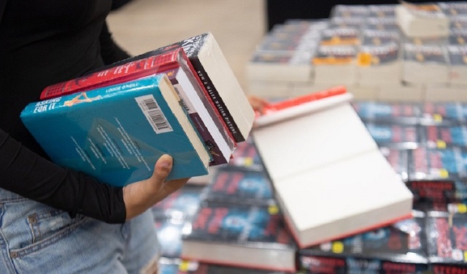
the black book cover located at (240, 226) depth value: 1184 mm
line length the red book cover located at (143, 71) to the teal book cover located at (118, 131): 76 mm
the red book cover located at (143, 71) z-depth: 821 mm
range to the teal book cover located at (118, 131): 852 mm
